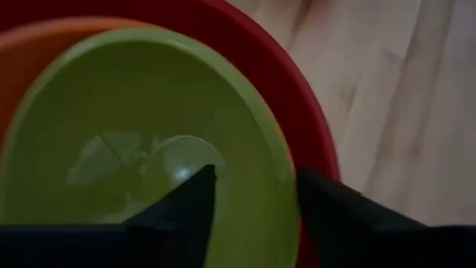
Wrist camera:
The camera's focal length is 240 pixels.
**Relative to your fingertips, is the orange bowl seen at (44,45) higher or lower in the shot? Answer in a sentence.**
The orange bowl seen at (44,45) is higher in the shot.

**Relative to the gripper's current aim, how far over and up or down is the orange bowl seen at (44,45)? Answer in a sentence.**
Correction is 12 cm to the left and 6 cm up.

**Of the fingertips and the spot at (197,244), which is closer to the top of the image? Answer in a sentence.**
The fingertips are closer to the top edge than the spot at (197,244).

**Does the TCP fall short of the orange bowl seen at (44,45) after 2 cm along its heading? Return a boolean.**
True

